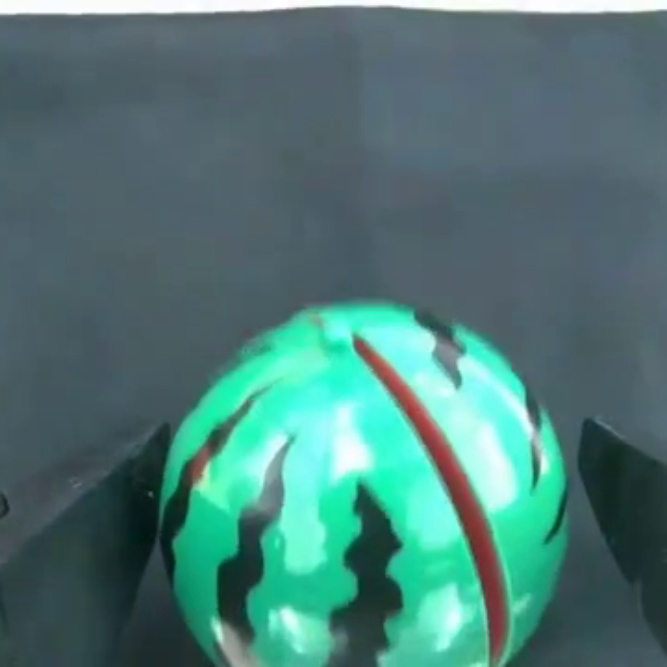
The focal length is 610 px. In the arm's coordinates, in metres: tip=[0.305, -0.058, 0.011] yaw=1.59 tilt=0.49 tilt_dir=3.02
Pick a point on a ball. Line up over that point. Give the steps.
Ball: pixel (362, 491)
Where the gripper would land: (389, 440)
Gap right in the image ~ -0.009 m
Gap up in the image ~ -0.004 m
Image right, in the arm's axes = (cos(yaw), sin(yaw)) = (cos(1.59), sin(1.59)) = (-0.019, 1.000)
Image up, in the arm's axes = (-sin(yaw), cos(yaw)) = (-1.000, -0.019)
Move = gap right * image right + gap up * image up = -0.009 * (-0.019, 1.000) + (-0.004) * (-1.000, -0.019) = (0.004, -0.009) m
Target = tip + move = (0.305, -0.058) + (0.004, -0.009) = (0.309, -0.067) m
Distance to move = sqrt(0.004**2 + (-0.009)**2) = 0.010 m
Lined up before moving (within 0.02 m)? 0.010 < 0.02, so yes
